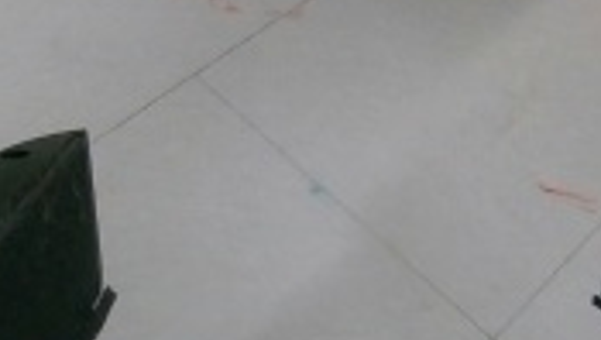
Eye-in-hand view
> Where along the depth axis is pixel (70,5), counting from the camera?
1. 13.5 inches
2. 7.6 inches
2
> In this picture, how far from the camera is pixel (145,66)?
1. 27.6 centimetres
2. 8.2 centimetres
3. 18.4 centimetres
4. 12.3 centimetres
3
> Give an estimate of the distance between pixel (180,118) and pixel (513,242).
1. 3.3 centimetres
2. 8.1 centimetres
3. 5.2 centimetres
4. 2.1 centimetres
2
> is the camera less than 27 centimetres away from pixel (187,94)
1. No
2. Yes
2
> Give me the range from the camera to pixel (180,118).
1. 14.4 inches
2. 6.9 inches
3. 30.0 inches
2
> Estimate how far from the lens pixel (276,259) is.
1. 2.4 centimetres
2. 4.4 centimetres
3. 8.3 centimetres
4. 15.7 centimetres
4
